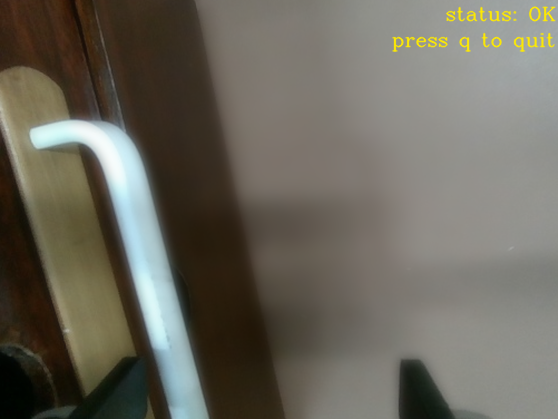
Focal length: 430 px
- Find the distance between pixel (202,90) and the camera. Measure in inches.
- 10.6in
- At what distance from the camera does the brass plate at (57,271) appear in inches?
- 5.6in
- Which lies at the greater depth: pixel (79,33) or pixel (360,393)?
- Pixel (360,393)
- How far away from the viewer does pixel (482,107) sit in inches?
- 9.5in
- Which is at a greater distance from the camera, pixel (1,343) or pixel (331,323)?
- Pixel (331,323)
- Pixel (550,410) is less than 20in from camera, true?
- Yep
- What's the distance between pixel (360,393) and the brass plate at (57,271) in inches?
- 9.1in
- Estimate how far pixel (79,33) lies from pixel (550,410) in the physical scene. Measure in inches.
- 13.0in
